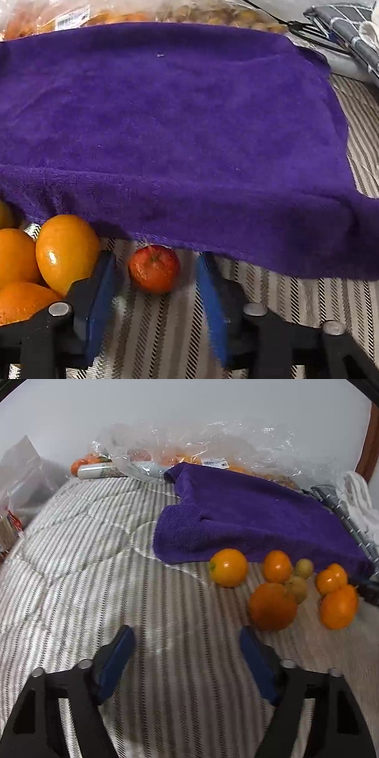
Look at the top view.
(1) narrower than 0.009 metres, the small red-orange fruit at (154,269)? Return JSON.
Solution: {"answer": false}
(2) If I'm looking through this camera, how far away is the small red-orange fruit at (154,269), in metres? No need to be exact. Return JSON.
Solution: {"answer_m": 0.11}
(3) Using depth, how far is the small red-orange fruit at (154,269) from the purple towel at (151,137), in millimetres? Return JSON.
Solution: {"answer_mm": 95}
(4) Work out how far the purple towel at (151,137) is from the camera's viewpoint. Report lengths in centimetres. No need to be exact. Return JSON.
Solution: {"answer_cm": 18}
